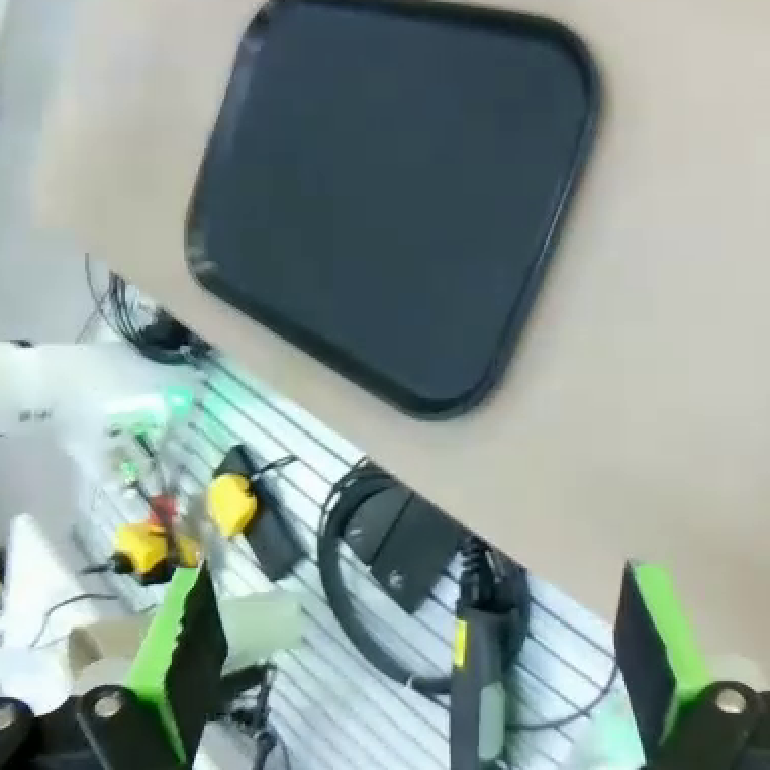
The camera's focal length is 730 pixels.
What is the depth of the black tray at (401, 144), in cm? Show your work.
Physical size ≈ 26.2 cm
Opposite edges: (325, 363), (445, 4)
Size in the image = √((445 − 325)² + (363 − 4)²) = 379 px
Depth = focal length × physical size ÷ size in the image = 730 × 26.2 ÷ 379 = 50.5 cm
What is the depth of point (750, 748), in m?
0.087
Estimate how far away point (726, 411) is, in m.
0.357
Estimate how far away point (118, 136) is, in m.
0.726
